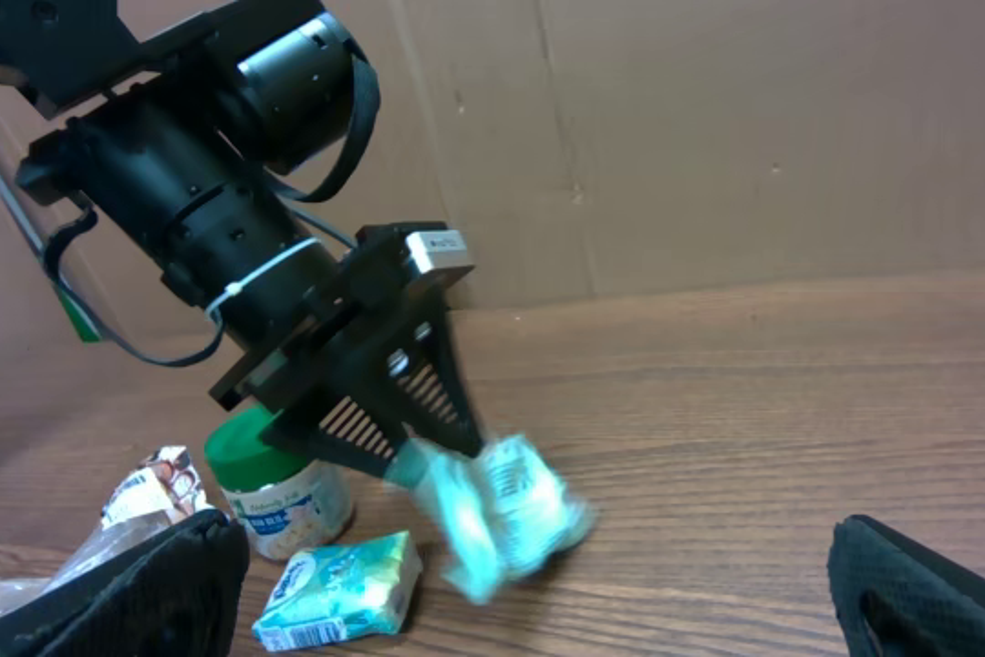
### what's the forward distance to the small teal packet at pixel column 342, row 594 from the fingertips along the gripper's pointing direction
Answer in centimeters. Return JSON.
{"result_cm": 14.4}

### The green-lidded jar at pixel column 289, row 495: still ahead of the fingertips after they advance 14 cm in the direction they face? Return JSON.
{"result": true}

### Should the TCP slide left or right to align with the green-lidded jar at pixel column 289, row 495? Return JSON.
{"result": "left"}

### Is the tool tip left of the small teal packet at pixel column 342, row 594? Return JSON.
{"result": false}

